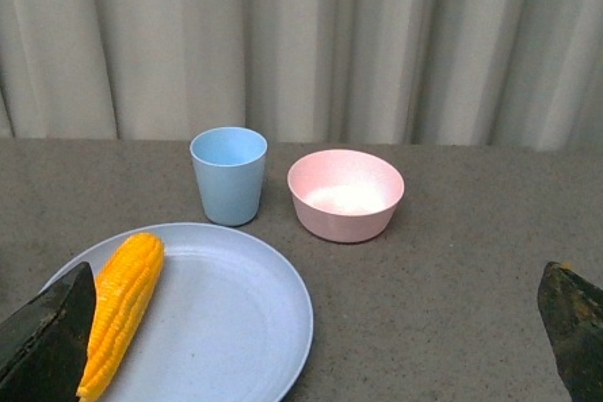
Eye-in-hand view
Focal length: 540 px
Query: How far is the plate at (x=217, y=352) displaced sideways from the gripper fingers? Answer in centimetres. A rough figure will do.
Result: 4 left
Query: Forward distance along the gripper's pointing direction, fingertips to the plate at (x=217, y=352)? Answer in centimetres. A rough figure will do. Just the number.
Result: 21
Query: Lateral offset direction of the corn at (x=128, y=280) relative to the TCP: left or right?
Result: left
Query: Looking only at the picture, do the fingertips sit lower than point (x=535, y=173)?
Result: yes
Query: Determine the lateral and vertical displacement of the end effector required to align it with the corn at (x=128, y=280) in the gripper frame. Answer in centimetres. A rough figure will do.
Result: 11 left, 23 down
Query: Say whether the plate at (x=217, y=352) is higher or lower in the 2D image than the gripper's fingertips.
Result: lower
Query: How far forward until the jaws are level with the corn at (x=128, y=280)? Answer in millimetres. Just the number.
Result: 243
